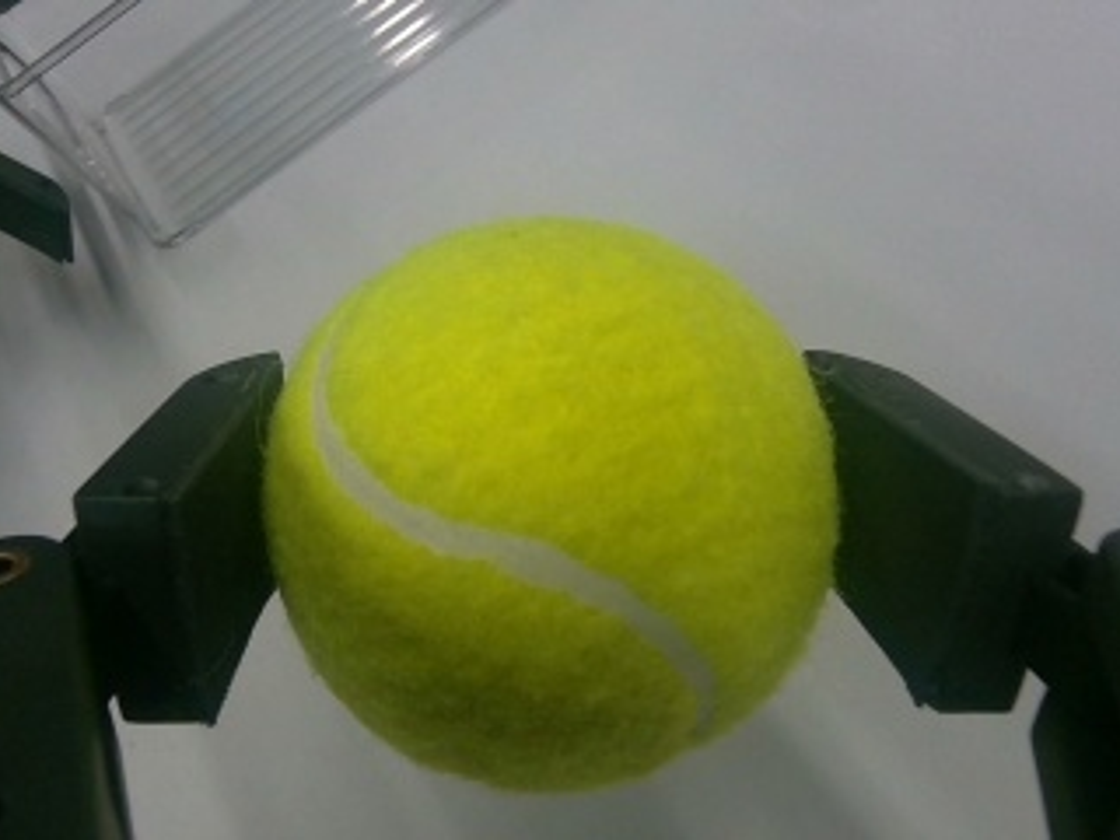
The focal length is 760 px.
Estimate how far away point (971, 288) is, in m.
0.18
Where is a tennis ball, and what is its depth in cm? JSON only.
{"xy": [551, 484], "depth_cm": 7.0}
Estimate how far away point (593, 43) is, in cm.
24.7
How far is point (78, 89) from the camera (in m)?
0.33
